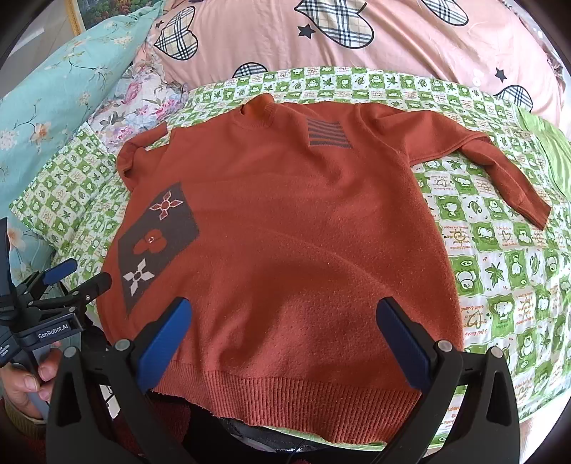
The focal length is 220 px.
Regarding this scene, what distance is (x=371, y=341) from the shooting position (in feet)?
0.52

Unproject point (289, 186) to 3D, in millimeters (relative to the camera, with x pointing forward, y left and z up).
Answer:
(292, -9, 66)

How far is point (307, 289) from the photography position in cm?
19.6

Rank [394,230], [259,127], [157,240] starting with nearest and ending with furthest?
[394,230]
[157,240]
[259,127]

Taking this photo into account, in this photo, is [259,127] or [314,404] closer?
[314,404]

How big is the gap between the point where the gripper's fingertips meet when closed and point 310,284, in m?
0.07

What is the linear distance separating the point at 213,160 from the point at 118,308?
291 millimetres

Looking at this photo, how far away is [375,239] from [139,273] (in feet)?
0.97

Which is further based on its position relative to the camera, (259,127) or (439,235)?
(259,127)

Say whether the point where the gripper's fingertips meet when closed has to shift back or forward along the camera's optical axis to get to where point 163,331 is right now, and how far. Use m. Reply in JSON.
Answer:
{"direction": "back", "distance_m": 0.051}

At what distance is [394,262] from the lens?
0.20 meters

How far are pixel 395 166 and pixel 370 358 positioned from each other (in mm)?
254

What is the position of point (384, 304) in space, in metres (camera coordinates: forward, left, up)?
(0.099, -0.051, -0.034)

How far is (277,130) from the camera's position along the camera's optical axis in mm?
378

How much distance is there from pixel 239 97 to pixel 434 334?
664 millimetres

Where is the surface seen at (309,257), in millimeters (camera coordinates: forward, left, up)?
(213, -25, -21)

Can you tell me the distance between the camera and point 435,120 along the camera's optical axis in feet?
1.00

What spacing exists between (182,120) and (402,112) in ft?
1.89

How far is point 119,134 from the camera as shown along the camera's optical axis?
1.667 ft

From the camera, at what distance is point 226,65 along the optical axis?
0.52 meters

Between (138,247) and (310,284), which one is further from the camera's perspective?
(138,247)

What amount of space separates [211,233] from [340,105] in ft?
1.22

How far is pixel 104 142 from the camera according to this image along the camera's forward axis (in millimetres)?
482

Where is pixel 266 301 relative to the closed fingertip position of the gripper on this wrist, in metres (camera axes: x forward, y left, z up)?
(0.069, 0.017, -0.024)

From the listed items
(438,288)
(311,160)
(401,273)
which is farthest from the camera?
(311,160)

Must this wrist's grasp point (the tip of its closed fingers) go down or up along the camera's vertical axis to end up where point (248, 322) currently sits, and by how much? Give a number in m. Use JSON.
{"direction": "down", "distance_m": 0.043}

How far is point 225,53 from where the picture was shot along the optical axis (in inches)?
18.99
